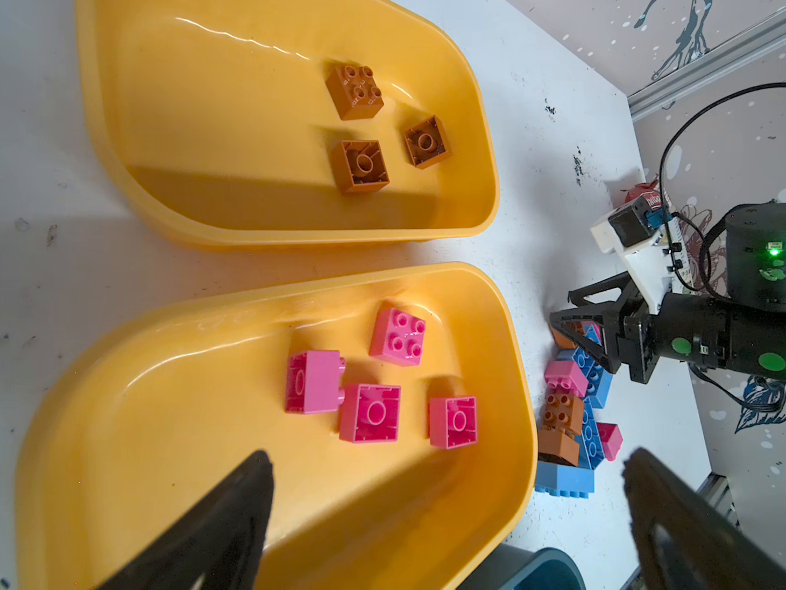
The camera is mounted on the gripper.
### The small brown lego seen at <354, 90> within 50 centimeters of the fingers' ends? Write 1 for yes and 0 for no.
1

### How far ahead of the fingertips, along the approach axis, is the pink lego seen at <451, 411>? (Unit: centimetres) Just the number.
13.6

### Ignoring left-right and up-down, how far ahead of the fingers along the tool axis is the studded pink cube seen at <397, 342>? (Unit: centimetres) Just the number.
14.0

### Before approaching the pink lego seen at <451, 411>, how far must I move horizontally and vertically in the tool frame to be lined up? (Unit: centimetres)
right by 0.4 / down by 13.4

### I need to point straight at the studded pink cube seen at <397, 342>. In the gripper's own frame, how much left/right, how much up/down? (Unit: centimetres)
left by 3.4 / down by 7.4

